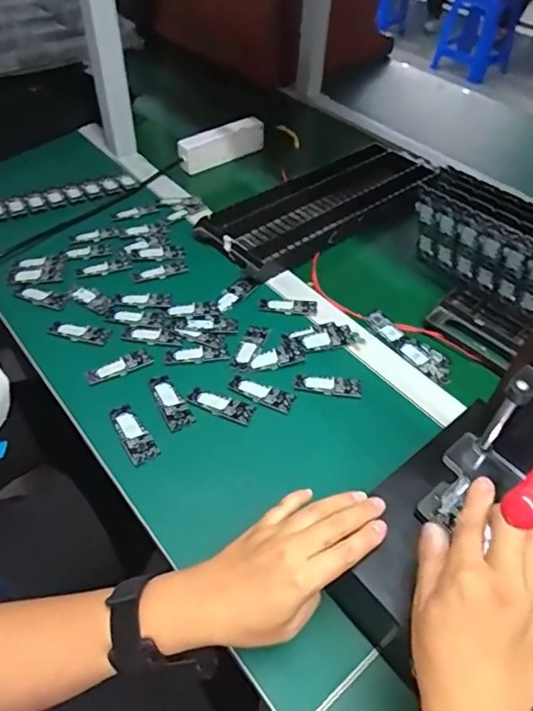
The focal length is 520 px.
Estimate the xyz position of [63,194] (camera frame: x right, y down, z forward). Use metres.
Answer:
(-0.330, -0.262, 0.842)

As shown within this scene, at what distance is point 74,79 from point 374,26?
0.791 metres

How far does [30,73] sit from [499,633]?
112.1cm

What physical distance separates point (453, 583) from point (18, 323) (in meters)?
0.553

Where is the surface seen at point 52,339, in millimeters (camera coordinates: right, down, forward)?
(-255, -19, 619)

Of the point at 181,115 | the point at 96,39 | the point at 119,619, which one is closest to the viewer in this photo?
the point at 119,619

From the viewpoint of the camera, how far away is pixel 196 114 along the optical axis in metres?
1.532

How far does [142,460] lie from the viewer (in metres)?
0.516

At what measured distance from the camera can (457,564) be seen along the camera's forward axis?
0.313 m

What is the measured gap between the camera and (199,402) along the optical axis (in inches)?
22.24

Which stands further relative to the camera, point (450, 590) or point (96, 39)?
point (96, 39)

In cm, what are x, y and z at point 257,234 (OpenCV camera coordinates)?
(-1.4, -18.5, 79.4)

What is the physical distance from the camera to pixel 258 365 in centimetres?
60.3

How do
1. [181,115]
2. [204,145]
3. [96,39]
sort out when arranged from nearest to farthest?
1. [96,39]
2. [204,145]
3. [181,115]

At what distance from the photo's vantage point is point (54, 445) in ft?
3.093

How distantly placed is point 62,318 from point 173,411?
0.679ft

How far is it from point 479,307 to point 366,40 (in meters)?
1.012

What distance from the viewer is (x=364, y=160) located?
905 millimetres

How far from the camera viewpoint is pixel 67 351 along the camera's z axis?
0.608 meters

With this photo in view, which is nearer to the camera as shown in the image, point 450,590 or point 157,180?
point 450,590

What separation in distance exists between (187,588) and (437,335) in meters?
0.442

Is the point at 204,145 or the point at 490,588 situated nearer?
the point at 490,588

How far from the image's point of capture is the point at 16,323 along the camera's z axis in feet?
2.076
